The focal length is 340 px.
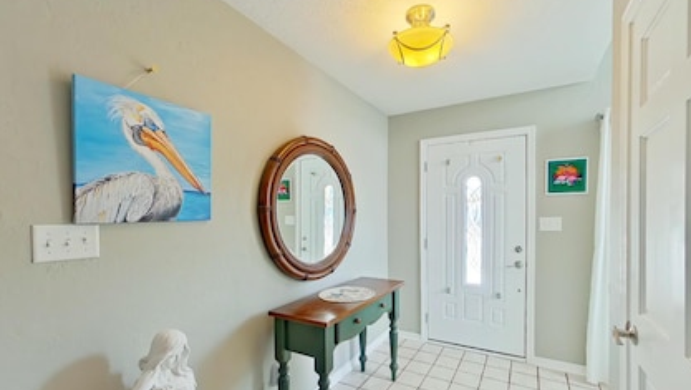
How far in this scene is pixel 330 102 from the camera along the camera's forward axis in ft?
8.25

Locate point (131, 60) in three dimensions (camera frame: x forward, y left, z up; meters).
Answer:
(1.35, 0.78, 0.49)

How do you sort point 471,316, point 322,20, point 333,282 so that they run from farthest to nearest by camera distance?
1. point 471,316
2. point 333,282
3. point 322,20

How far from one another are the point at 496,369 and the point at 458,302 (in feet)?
2.03

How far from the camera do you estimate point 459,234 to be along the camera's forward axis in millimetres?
2982

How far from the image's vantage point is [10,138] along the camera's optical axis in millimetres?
1046

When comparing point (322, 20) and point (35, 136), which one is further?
point (322, 20)

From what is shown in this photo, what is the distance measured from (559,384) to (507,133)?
196cm

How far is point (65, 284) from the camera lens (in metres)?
1.12

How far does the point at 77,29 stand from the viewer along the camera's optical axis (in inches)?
47.7

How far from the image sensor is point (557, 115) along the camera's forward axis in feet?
8.56

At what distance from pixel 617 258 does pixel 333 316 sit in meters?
1.27

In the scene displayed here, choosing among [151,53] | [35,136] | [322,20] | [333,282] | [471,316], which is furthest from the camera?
[471,316]

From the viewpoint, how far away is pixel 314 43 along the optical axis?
2100 millimetres

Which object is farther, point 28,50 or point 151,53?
point 151,53

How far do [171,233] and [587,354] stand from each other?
2818 millimetres

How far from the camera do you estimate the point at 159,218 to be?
53.9 inches

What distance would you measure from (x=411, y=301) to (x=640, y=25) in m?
2.67

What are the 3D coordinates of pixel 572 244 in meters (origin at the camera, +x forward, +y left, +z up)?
(2.50, -1.78, -0.40)

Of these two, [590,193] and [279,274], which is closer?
[279,274]

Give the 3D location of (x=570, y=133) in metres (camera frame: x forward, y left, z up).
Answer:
(2.55, -1.76, 0.46)

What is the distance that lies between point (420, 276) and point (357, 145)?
137 cm

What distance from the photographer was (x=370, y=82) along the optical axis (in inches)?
103
